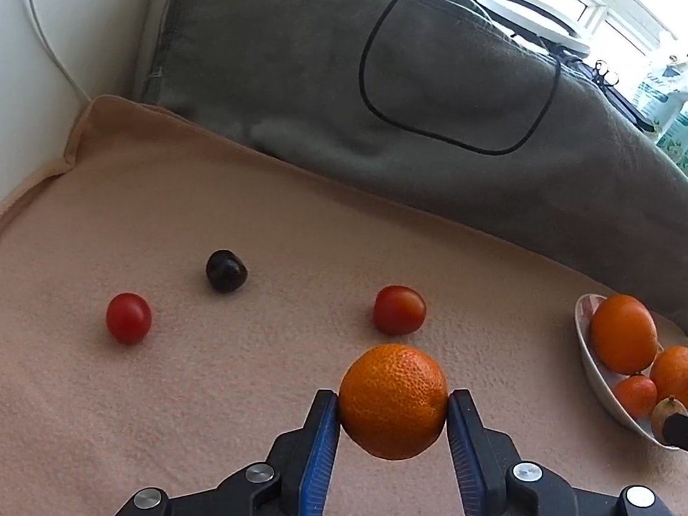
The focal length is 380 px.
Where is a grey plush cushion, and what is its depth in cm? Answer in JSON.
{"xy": [401, 74], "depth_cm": 25.9}
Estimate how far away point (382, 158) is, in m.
0.309
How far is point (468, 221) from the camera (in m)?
0.351
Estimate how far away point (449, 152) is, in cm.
30.4
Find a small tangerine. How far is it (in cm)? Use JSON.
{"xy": [394, 401], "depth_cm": 10.7}
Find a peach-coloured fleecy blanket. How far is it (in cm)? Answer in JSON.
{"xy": [89, 448], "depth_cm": 11.4}
